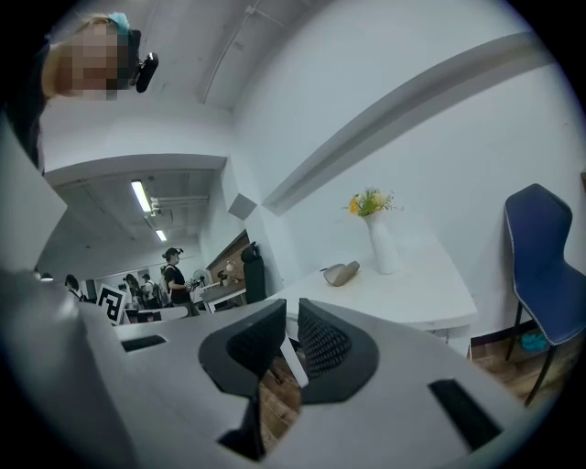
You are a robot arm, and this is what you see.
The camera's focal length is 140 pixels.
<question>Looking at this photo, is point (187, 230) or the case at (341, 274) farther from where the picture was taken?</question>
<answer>Point (187, 230).</answer>
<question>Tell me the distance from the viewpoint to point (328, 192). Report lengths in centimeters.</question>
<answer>95.7 centimeters.</answer>
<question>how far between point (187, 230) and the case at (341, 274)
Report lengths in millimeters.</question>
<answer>5797 millimeters.</answer>
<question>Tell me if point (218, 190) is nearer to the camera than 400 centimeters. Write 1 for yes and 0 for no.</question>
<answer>1</answer>
